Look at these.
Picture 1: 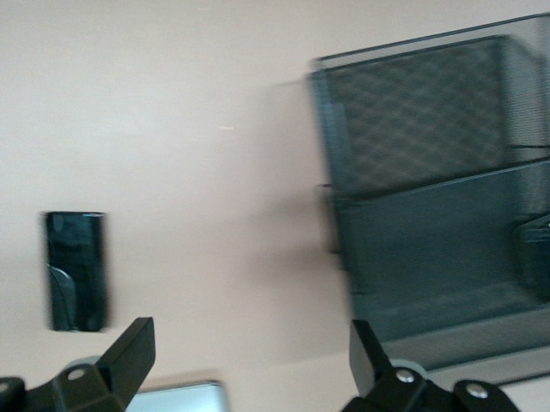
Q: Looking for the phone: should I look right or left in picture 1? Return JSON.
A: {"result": "left"}
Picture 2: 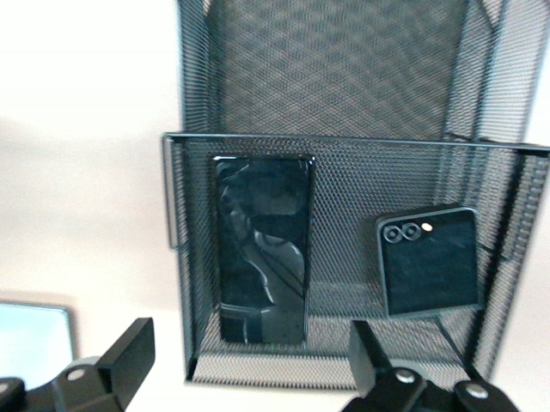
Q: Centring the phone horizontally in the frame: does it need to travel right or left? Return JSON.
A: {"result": "left"}
